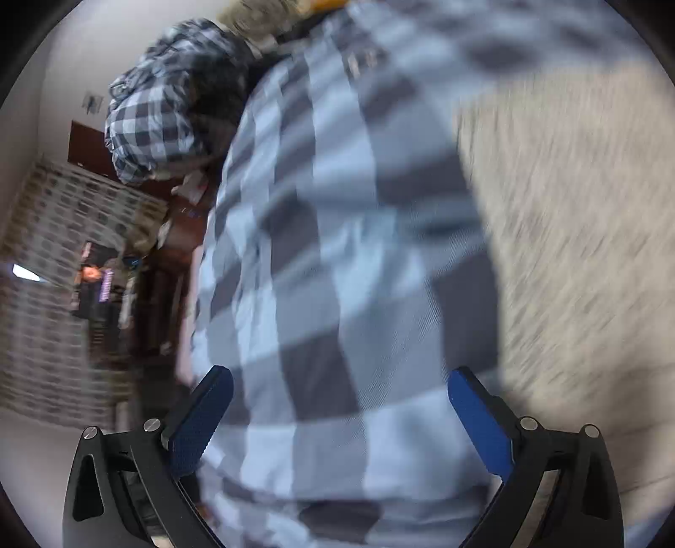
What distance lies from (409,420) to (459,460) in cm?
4.7

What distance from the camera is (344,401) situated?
7.73 inches

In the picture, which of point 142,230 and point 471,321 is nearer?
point 471,321

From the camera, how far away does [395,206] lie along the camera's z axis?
19.5 centimetres

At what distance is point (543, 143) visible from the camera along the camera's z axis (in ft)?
0.418

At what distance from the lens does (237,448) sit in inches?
10.01

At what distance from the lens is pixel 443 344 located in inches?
6.38

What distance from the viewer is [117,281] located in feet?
5.065

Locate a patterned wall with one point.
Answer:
[50, 261]

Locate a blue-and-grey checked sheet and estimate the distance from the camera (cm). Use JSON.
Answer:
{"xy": [338, 261], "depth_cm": 23.5}

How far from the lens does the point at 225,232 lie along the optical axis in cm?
40.7

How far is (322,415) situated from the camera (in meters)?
0.205

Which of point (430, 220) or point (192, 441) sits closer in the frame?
point (192, 441)

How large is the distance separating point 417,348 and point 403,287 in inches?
1.85

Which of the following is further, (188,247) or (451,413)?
(188,247)

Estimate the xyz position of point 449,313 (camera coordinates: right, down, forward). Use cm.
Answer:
(7.2, 1.6, 16.5)

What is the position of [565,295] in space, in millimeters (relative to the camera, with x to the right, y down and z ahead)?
(129, 3, 109)

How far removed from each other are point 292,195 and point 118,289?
2171 millimetres

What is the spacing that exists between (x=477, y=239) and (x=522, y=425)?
0.437ft
